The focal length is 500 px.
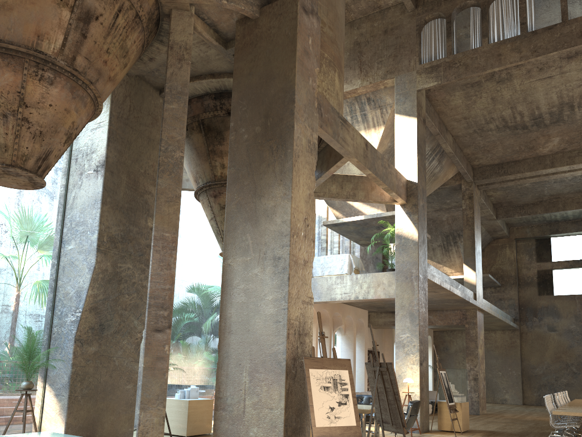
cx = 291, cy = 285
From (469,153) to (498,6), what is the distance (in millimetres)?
6085

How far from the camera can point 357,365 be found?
1980cm

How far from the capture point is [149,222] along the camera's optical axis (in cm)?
895

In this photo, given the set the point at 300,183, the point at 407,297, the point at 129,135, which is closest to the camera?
the point at 300,183

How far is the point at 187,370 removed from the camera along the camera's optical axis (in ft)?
162

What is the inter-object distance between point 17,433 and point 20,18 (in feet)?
108

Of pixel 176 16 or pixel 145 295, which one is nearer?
pixel 176 16

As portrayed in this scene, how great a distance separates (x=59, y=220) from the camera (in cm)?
3412

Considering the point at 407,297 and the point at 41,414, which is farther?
the point at 407,297

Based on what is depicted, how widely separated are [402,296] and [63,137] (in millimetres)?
8630

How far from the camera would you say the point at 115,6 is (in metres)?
6.25

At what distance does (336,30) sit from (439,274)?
7.64m

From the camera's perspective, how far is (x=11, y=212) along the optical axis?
133 feet

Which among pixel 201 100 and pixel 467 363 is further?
pixel 467 363

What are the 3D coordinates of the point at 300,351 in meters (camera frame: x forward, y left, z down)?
(6.29, -0.13, 0.82)

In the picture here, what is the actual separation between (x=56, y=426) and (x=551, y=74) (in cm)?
1429

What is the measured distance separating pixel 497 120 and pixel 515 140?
1.74 metres

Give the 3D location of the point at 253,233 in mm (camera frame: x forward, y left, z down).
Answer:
(6582, 498, -692)

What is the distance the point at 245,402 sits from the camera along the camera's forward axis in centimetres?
622

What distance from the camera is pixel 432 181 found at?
18.7 meters

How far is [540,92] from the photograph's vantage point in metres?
14.2

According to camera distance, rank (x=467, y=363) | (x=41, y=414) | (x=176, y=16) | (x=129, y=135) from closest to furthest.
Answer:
1. (x=176, y=16)
2. (x=41, y=414)
3. (x=129, y=135)
4. (x=467, y=363)

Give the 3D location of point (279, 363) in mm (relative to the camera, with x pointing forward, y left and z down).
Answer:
(6048, 141, 934)
